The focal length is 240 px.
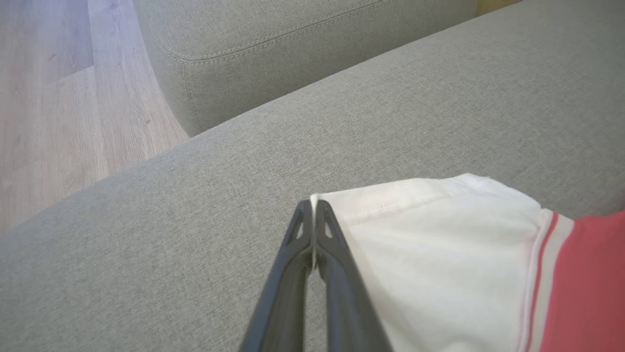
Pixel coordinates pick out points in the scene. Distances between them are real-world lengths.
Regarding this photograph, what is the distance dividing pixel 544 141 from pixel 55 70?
4.037ft

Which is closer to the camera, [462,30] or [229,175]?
[229,175]

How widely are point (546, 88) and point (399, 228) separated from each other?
0.183 metres

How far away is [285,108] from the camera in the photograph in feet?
0.673

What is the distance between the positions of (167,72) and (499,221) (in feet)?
1.264

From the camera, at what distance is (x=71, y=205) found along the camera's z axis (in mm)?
182

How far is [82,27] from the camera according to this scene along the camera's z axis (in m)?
0.816

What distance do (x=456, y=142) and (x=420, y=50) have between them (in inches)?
4.54

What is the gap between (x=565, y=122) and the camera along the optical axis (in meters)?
0.173

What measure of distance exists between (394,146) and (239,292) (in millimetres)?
141

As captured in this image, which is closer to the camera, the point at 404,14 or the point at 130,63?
the point at 404,14

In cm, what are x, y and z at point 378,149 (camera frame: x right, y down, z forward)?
(4.8, -2.7, 17.3)

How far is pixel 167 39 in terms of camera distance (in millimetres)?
290

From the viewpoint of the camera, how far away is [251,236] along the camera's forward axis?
15.2 cm

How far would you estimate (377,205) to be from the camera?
0.152m

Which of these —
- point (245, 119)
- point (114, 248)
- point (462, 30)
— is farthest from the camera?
point (462, 30)

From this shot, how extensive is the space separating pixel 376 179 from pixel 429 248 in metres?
0.054

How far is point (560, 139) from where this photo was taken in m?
0.168

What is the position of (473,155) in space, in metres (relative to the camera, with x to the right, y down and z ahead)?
(0.114, -0.022, 0.166)

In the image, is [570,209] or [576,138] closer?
[570,209]

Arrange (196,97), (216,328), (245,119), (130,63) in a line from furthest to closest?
(130,63), (196,97), (245,119), (216,328)

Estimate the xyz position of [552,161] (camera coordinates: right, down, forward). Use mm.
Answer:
(169, -18, 161)

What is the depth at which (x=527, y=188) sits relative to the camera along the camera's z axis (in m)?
0.154
